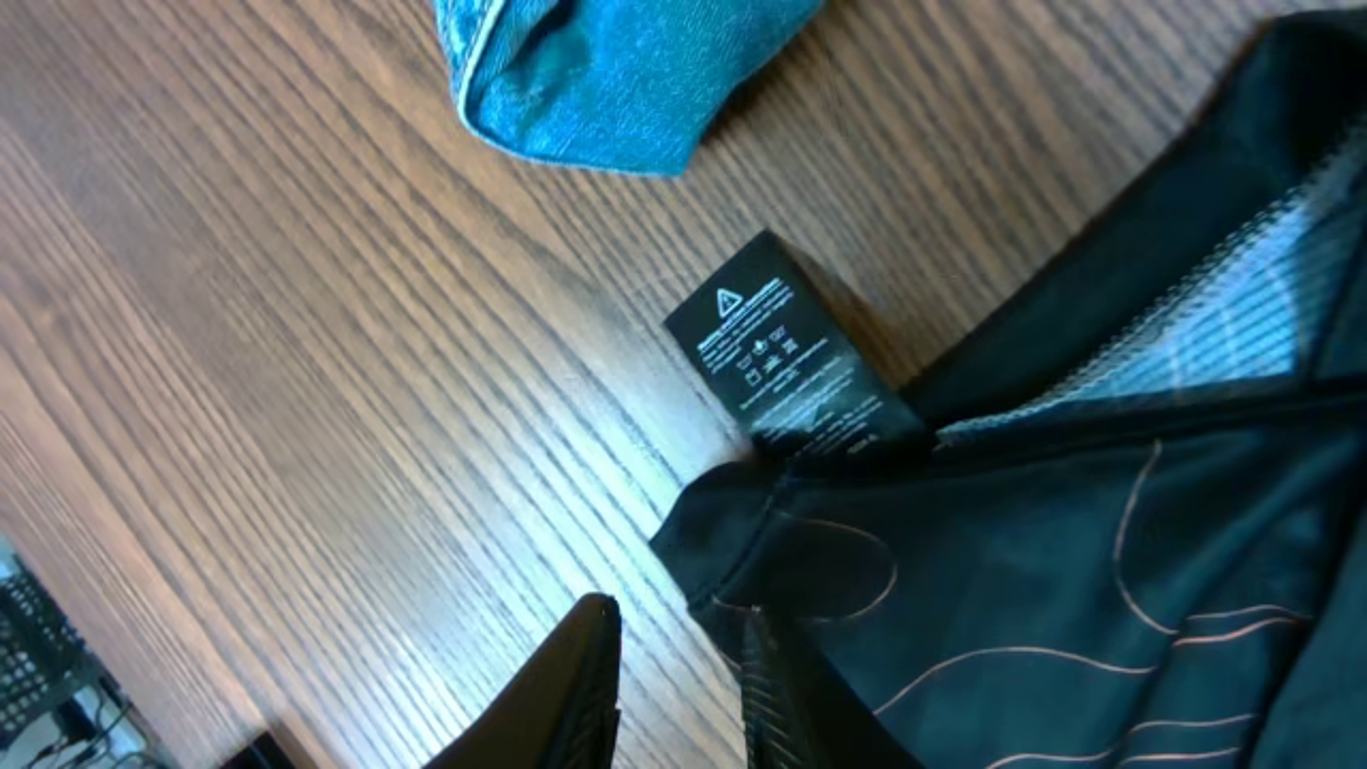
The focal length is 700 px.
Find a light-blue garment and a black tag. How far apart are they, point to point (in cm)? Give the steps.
Light-blue garment: at (594, 82), depth ≈ 11.8 cm
Black tag: at (776, 359), depth ≈ 14.0 cm
Gap in the image plane ≈ 5.7 cm
Depth gap = 14.0 - 11.8 = 2.2 cm
Straight-line distance = √(gap in the image plane² + depth gap²) = √(5.7² + 2.2²) = 6.1 cm
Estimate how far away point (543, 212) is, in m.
0.155
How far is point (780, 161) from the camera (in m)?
0.135
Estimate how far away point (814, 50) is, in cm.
12.8
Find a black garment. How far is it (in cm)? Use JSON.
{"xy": [1071, 584], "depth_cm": 12.6}
